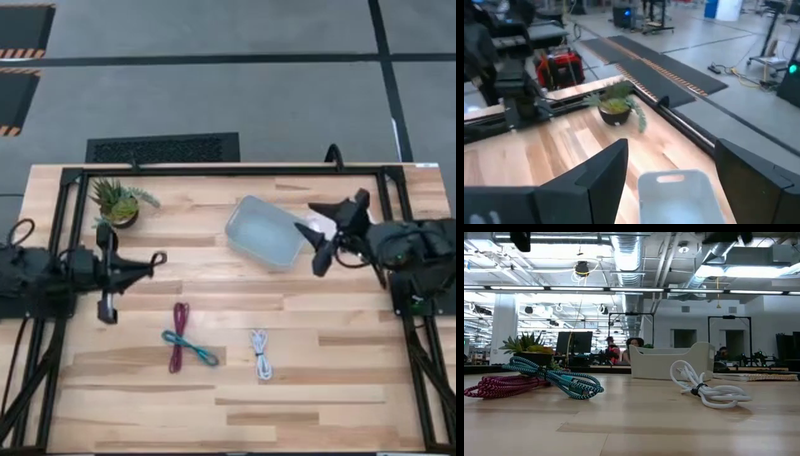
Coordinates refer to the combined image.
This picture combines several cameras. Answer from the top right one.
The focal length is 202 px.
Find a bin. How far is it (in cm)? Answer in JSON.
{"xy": [678, 196], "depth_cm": 42.2}
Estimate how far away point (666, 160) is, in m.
0.529
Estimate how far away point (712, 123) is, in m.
2.100
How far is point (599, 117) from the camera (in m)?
0.668
